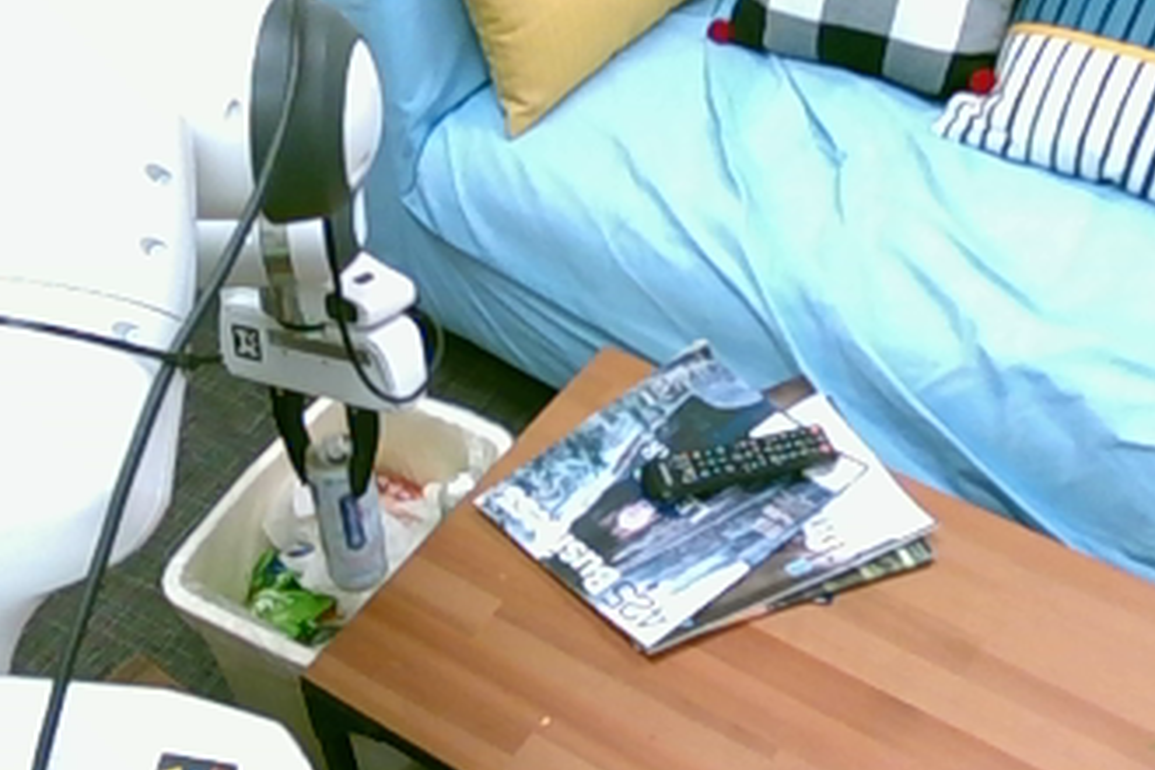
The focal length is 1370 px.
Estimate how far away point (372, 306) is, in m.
1.084
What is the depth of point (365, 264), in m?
1.126
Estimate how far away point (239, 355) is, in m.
1.196
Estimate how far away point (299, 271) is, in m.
1.006
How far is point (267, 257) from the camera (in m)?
0.991
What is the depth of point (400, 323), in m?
1.113
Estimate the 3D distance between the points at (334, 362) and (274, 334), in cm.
6.7
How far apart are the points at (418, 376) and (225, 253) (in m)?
0.208
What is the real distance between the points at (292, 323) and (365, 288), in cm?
7.7
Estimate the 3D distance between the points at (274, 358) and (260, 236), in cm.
21.0
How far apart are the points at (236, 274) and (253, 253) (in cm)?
2.5
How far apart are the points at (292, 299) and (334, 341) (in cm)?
5.3
